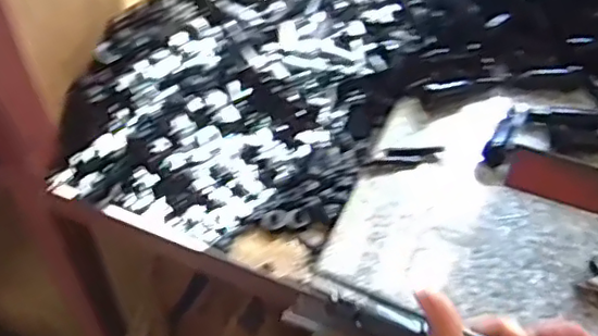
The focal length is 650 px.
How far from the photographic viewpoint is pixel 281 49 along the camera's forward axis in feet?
1.982

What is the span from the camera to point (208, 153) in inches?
21.70

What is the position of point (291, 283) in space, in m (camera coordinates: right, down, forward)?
(-0.006, 0.092, 0.510)

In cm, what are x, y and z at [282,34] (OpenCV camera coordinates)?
(-1.6, -12.1, 61.8)

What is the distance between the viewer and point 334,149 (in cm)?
60.7

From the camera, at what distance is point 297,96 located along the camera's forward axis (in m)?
0.595

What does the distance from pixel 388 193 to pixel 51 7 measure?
30.2 cm

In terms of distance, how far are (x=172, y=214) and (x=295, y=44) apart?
0.642 ft

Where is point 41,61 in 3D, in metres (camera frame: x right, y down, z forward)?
(-0.198, -0.080, 0.508)

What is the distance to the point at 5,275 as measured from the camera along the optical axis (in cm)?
121.4

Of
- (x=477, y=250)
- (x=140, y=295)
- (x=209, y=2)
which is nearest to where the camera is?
(x=477, y=250)

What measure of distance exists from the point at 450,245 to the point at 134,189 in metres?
0.262

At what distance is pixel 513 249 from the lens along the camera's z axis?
520 millimetres

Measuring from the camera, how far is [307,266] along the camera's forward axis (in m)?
0.524

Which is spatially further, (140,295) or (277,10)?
(140,295)

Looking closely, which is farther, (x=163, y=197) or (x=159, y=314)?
(x=159, y=314)

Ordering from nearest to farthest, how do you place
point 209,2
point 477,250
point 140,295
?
point 477,250
point 209,2
point 140,295

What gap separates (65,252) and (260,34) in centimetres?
27.9

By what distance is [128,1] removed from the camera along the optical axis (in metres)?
0.604

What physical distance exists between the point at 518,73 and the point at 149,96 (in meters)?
0.350

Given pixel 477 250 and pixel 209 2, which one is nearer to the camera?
pixel 477 250

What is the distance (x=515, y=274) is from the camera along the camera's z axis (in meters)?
0.506

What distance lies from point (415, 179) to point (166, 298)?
0.453 meters
